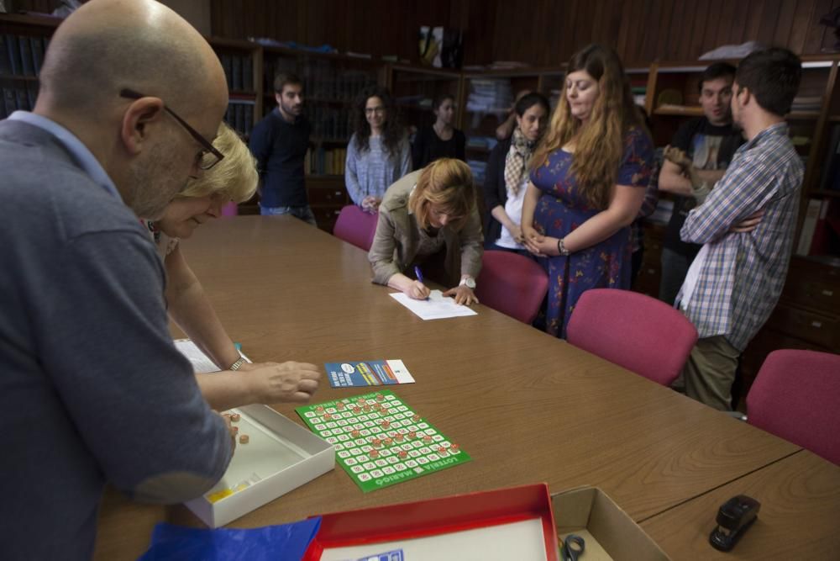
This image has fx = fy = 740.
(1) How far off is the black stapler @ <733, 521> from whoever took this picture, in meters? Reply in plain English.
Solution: In this image, the depth of the black stapler @ <733, 521> is roughly 1.148 meters.
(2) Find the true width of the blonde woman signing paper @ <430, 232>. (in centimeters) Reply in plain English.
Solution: Edge to edge, the blonde woman signing paper @ <430, 232> spans 43.6 centimeters.
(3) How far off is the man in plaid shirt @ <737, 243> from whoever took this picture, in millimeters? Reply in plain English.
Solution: The camera sees the man in plaid shirt @ <737, 243> at a depth of 2075 millimeters.
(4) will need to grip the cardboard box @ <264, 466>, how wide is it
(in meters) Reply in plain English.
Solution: The cardboard box @ <264, 466> has a width of 0.225 meters.
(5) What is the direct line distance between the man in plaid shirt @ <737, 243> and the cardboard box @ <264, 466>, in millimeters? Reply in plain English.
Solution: The segment joining the man in plaid shirt @ <737, 243> and the cardboard box @ <264, 466> has a length of 1499 millimeters.
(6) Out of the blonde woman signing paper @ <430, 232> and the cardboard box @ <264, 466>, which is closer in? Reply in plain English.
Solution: Of the blonde woman signing paper @ <430, 232> and the cardboard box @ <264, 466>, nearest the camera position is the cardboard box.
